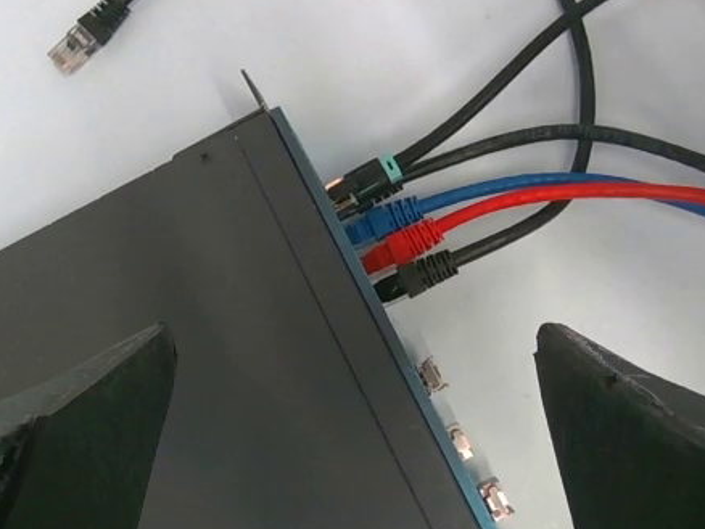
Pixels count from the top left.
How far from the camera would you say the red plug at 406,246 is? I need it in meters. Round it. 0.25 meters
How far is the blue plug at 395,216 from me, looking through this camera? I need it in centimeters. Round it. 25 centimeters
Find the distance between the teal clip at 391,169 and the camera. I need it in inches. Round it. 10 inches
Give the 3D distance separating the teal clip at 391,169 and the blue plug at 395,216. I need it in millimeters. 19 millimeters
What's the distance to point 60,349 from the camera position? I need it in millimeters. 244 millimeters
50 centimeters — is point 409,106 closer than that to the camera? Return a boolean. True
